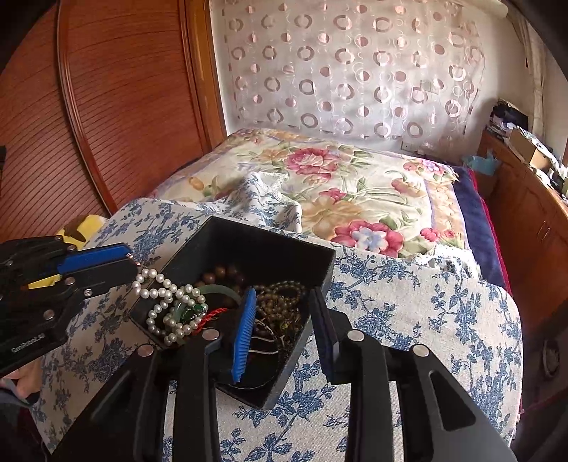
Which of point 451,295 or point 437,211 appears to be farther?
point 437,211

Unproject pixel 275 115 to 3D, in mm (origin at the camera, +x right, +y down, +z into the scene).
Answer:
(-69, -1175, 1839)

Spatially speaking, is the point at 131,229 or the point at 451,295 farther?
the point at 131,229

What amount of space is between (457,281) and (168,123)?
1.23 m

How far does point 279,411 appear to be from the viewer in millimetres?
132

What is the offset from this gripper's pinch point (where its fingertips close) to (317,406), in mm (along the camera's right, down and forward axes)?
(26, 93, 3)

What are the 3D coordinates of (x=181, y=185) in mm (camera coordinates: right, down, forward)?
(-409, -218, 799)

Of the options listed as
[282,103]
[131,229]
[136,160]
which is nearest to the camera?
[131,229]

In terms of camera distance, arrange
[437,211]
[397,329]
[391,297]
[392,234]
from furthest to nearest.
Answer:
[437,211]
[392,234]
[391,297]
[397,329]

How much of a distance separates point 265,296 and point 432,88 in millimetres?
1960

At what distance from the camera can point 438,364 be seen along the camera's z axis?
0.06 m

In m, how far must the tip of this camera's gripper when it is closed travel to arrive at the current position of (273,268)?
0.08

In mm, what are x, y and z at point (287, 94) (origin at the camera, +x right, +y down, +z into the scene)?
(43, -1299, 1652)

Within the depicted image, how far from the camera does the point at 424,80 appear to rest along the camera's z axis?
1.09 meters

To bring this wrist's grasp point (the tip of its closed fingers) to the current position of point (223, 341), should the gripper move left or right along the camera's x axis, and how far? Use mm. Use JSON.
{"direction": "left", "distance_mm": 24}

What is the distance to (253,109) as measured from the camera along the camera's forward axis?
1.86 m

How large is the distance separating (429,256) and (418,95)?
5.063 ft

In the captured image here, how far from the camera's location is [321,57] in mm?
1302

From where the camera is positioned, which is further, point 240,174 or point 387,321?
point 240,174

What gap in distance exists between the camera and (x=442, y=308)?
0.572ft

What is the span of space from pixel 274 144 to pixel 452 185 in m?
0.99

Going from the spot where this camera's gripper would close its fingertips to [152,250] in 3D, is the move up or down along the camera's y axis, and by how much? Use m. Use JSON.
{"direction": "up", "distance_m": 0.022}

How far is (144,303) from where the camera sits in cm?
15.1

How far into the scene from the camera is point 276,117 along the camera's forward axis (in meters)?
1.85

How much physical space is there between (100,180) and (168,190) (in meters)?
0.32

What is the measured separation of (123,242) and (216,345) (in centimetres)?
31.5

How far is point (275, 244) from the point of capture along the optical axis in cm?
18.9
